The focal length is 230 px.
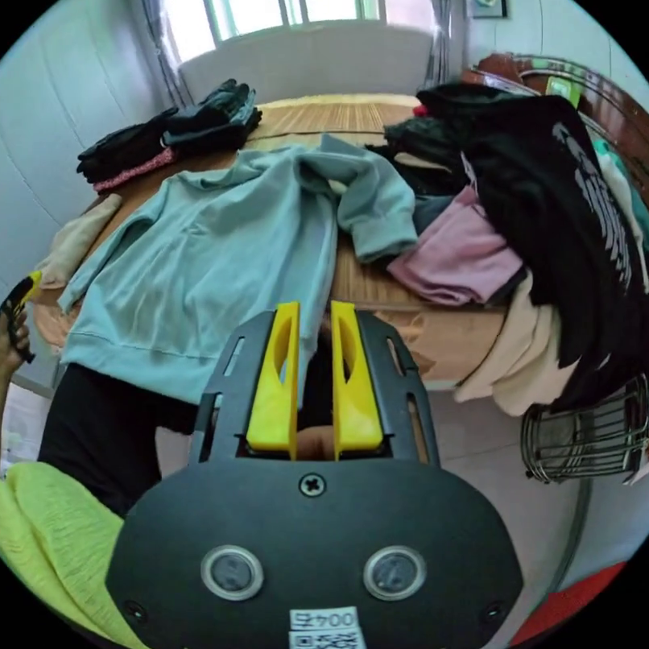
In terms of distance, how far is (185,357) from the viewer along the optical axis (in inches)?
10.11

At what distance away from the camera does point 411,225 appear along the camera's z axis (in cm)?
26.6

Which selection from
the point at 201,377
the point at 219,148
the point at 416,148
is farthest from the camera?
the point at 219,148

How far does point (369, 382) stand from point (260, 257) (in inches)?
10.97

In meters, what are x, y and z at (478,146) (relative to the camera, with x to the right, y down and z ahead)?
(0.255, -0.286, 0.244)

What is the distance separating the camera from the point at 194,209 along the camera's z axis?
39.1 centimetres

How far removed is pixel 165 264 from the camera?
1.052 ft

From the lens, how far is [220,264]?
30.8cm

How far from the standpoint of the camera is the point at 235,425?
0.063m

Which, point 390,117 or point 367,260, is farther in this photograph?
point 390,117

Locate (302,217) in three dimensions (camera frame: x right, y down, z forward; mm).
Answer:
(-36, -175, 341)

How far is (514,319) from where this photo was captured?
0.236 metres

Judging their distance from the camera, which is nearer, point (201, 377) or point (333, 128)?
point (201, 377)

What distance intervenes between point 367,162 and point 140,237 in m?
0.478

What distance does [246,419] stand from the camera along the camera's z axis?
6.5 centimetres

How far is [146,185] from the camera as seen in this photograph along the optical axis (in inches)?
21.10

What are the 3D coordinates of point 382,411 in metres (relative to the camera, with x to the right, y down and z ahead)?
(0.019, 0.028, 0.068)

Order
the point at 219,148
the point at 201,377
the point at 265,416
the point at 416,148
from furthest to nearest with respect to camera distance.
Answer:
the point at 219,148 > the point at 416,148 > the point at 201,377 > the point at 265,416

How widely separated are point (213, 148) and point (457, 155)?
28.29 inches

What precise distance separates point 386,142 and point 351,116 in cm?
33.3

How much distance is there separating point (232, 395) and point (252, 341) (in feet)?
0.088

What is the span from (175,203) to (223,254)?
29.2cm

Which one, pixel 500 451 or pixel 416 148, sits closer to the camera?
pixel 416 148
